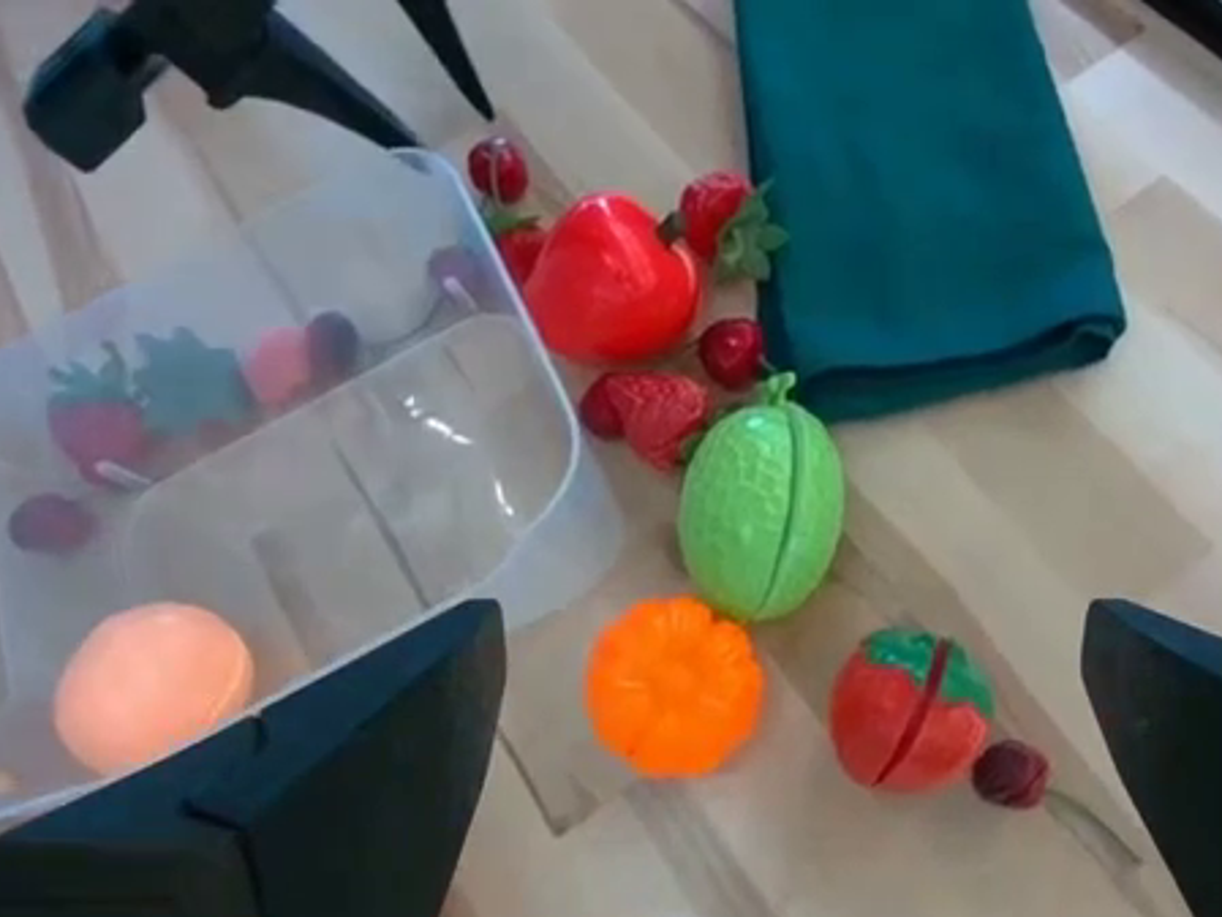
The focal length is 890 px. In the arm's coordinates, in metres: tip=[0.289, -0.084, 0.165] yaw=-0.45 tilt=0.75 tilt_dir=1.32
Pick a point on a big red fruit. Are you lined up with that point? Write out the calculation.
Big red fruit: pixel (913, 703)
Going straight down, the gripper lands at: (869, 745)
Error right in the image ~ 0.013 m
Error up in the image ~ 0.011 m
Image right, in the arm's axes = (cos(yaw), sin(yaw)) = (cos(-0.45), sin(-0.45)) = (0.900, -0.435)
Image up, in the arm's axes = (-sin(yaw), cos(yaw)) = (0.435, 0.900)
Move = error right * image right + error up * image up = 0.013 * (0.900, -0.435) + 0.011 * (0.435, 0.900) = (0.016, 0.004) m
Target = tip + move = (0.289, -0.084) + (0.016, 0.004) = (0.305, -0.080) m
Length of the move = sqrt(0.016**2 + 0.004**2) = 0.016 m
Lined up (within 0.02 m)? 0.016 < 0.02, so yes
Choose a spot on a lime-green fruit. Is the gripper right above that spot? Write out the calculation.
Lime-green fruit: pixel (760, 499)
Going straight down, the gripper lands at: (869, 745)
Error right in the image ~ -0.028 m
Error up in the image ~ 0.069 m
Image right, in the arm's axes = (cos(yaw), sin(yaw)) = (cos(-0.45), sin(-0.45)) = (0.900, -0.435)
Image up, in the arm's axes = (-sin(yaw), cos(yaw)) = (0.435, 0.900)
Move = error right * image right + error up * image up = -0.028 * (0.900, -0.435) + 0.069 * (0.435, 0.900) = (0.005, 0.074) m
Target = tip + move = (0.289, -0.084) + (0.005, 0.074) = (0.294, -0.010) m
Length of the move = sqrt(0.005**2 + 0.074**2) = 0.074 m
Lined up (within 0.02 m)? 0.074 >= 0.02, so no
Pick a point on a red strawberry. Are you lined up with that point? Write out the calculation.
Red strawberry: pixel (659, 398)
Going straight down, the gripper lands at: (869, 745)
Error right in the image ~ -0.062 m
Error up in the image ~ 0.111 m
Image right, in the arm's axes = (cos(yaw), sin(yaw)) = (cos(-0.45), sin(-0.45)) = (0.900, -0.435)
Image up, in the arm's axes = (-sin(yaw), cos(yaw)) = (0.435, 0.900)
Move = error right * image right + error up * image up = -0.062 * (0.900, -0.435) + 0.111 * (0.435, 0.900) = (-0.008, 0.127) m
Target = tip + move = (0.289, -0.084) + (-0.008, 0.127) = (0.281, 0.043) m
Length of the move = sqrt((-0.008)**2 + 0.127**2) = 0.127 m
Lined up (within 0.02 m)? 0.127 >= 0.02, so no
